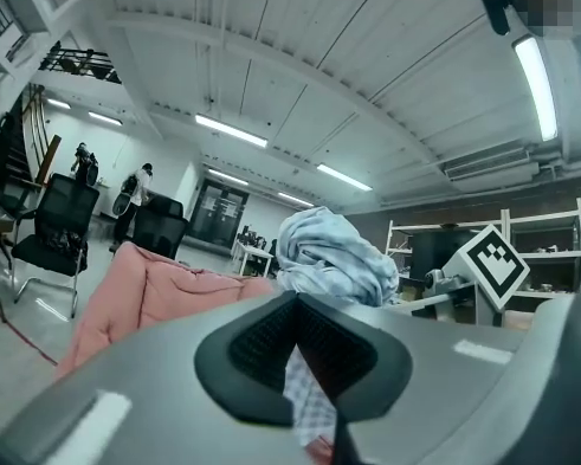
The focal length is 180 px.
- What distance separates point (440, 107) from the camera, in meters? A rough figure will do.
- 1.39m
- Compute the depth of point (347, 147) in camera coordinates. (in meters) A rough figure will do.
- 2.80m
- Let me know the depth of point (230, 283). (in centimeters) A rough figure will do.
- 75cm
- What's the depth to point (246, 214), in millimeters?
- 4798mm
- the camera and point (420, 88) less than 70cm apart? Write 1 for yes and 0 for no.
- 0
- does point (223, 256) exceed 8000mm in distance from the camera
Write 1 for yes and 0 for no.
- 0
